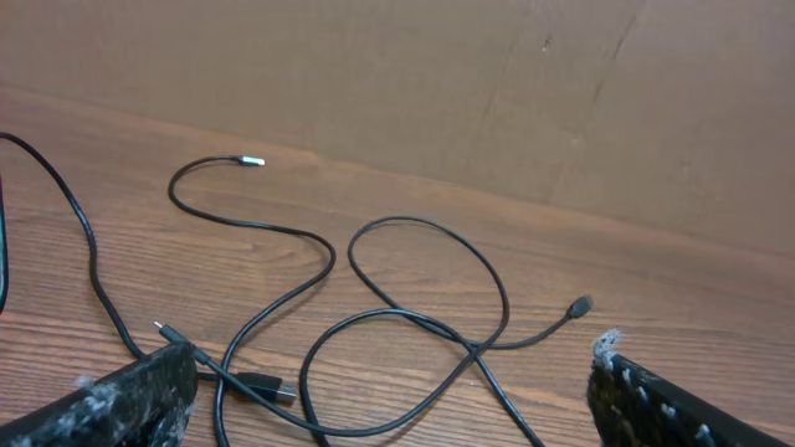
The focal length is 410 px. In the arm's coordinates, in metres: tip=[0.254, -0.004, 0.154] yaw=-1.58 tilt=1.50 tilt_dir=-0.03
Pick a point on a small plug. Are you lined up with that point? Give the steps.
Small plug: pixel (580, 306)
Where the gripper would land if it went straight down: below the picture
Error right in the picture ≈ 0.234 m
Error up in the picture ≈ 0.251 m
Picture right, in the arm's axes = (cos(yaw), sin(yaw)) = (cos(-1.58), sin(-1.58)) = (-0.009, -1.000)
Picture up, in the arm's axes = (-sin(yaw), cos(yaw)) = (1.000, -0.009)
Move = error right × picture right + error up × picture up = 0.234 × (-0.009, -1.000) + 0.251 × (1.000, -0.009) = (0.249, -0.236) m
New position = tip + move = (0.254, -0.004) + (0.249, -0.236) = (0.503, -0.240) m
Length of the move = √(0.249² + (-0.236)²) = 0.343 m
Lined up (within 0.02 m)? 0.343 ≥ 0.02, so no
